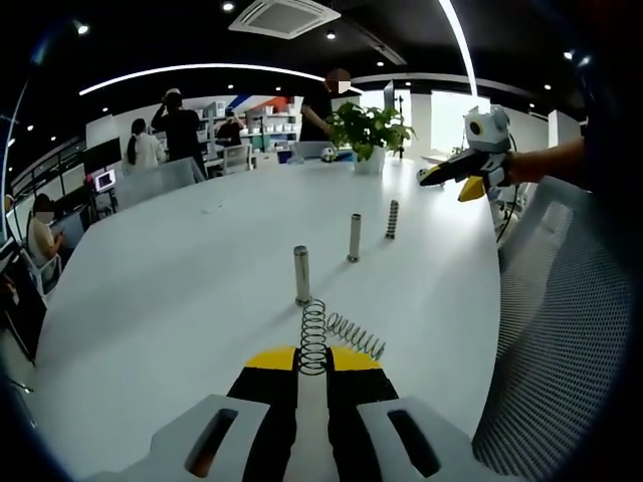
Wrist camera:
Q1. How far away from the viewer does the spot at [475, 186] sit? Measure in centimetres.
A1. 21.3cm

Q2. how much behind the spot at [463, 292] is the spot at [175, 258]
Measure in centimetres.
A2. 8.4cm

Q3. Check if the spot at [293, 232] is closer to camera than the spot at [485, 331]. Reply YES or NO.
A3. NO

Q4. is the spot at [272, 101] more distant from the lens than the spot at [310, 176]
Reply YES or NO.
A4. YES

